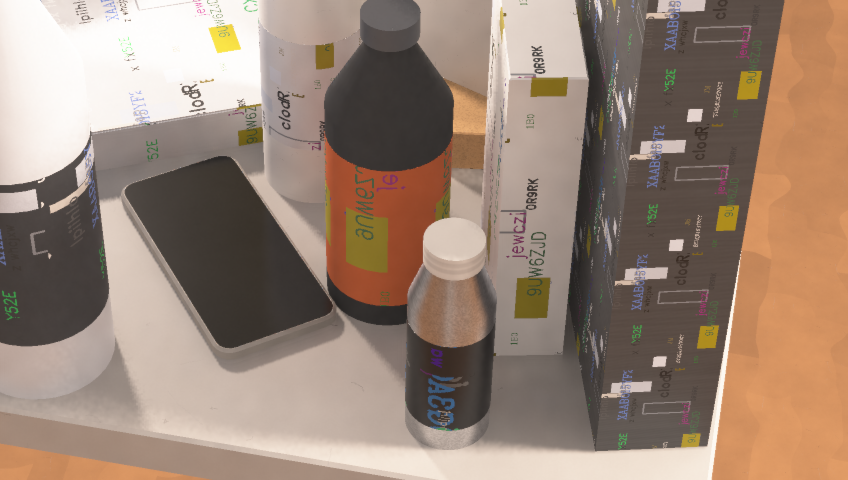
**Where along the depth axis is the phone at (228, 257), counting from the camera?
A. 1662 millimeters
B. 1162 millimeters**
B.

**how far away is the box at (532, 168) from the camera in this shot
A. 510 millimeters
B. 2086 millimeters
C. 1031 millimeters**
C.

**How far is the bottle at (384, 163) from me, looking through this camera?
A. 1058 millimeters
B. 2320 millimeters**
A.

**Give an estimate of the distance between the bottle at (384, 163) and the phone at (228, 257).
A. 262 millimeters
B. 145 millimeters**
B.

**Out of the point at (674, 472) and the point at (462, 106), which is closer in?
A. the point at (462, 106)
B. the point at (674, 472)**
B.

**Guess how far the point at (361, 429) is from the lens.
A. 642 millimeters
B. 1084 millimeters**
B.

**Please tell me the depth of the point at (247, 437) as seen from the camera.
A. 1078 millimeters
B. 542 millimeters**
A.

